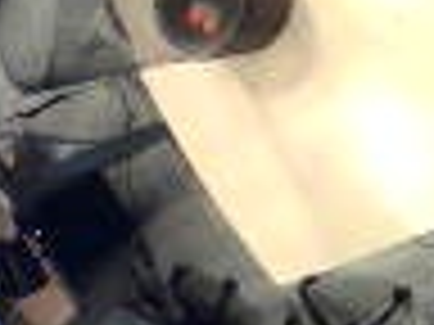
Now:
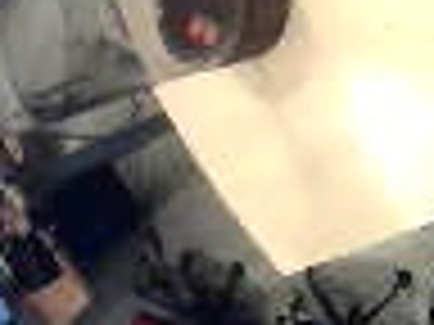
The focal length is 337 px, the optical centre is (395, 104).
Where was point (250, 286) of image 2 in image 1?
[243, 304]
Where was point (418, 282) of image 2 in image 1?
[416, 300]
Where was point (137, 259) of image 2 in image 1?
[127, 272]
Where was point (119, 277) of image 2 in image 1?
[108, 289]
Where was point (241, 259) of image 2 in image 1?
[235, 274]
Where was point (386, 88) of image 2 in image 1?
[389, 85]
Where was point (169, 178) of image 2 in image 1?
[162, 188]
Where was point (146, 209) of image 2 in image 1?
[137, 221]
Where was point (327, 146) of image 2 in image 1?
[327, 148]
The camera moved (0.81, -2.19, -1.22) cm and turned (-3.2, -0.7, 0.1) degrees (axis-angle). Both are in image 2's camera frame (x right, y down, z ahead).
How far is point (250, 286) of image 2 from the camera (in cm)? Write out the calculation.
Same point in image 1: (243, 304)
Lens distortion: too large to triangulate
Estimated depth ≈ 157.2 cm
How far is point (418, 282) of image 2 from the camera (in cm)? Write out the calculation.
Same point in image 1: (416, 300)
Lens distortion: too large to triangulate
Estimated depth ≈ 139.8 cm
